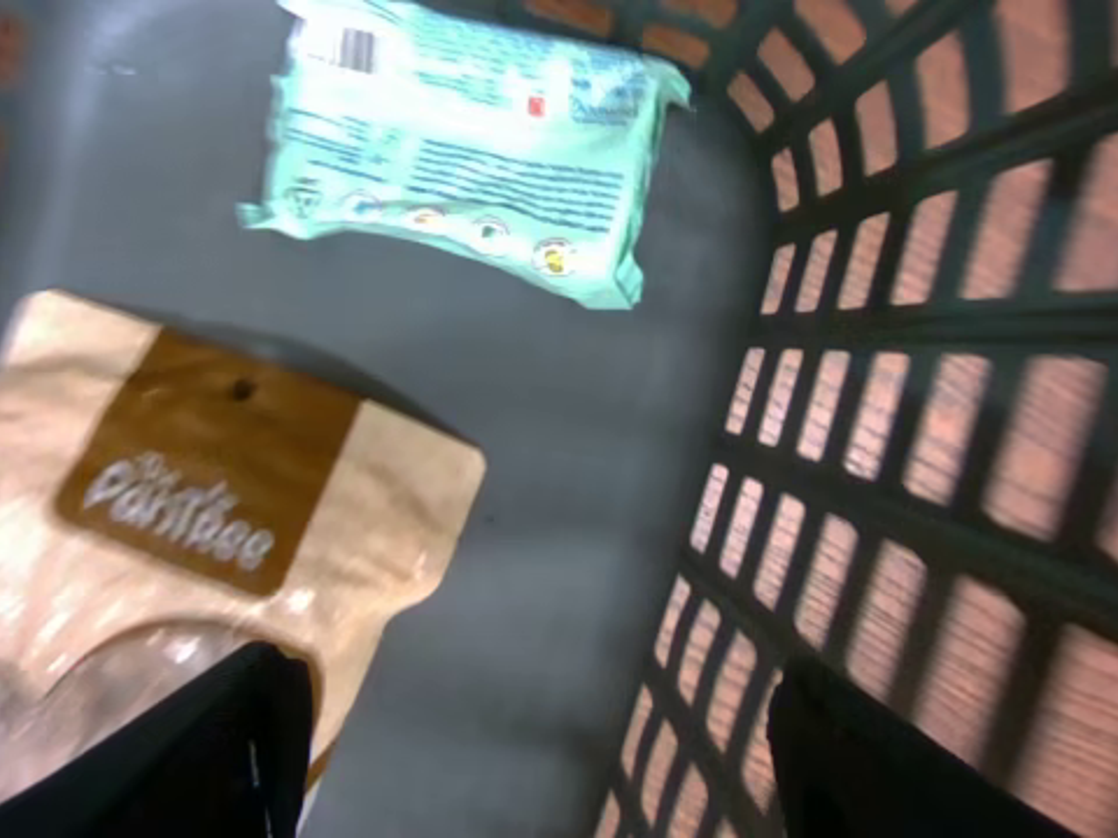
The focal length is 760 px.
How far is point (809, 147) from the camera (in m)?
0.201
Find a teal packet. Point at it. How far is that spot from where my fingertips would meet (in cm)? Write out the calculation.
Where the fingertips would meet: pixel (526, 688), depth ~ 9.5 cm
Teal packet: pixel (466, 131), depth ~ 21.9 cm
Forward = object depth - fingertip depth = 21.9 - 9.5 = 12.4 cm
Right of the fingertips ~ -1.8 cm
Down from the fingertips ~ -11.8 cm
Distance = sqrt(forward**2 + right**2 + down**2) = sqrt(12.4**2 + (-1.8)**2 + (-11.8)**2) = 17.2 cm
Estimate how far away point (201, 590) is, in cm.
21.9
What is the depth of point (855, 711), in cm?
7.6
